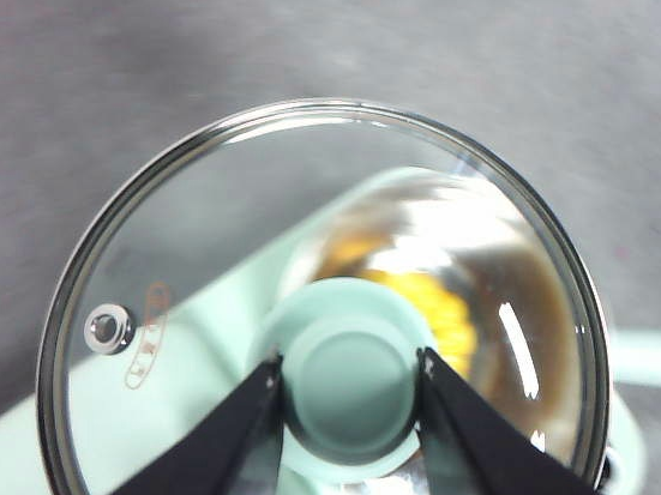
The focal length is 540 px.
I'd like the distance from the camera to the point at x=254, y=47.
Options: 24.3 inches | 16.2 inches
16.2 inches
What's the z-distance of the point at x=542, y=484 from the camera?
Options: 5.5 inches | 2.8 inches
2.8 inches
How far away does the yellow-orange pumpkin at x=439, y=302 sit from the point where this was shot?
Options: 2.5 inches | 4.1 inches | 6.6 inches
6.6 inches
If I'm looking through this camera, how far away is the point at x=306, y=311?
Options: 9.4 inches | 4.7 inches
4.7 inches
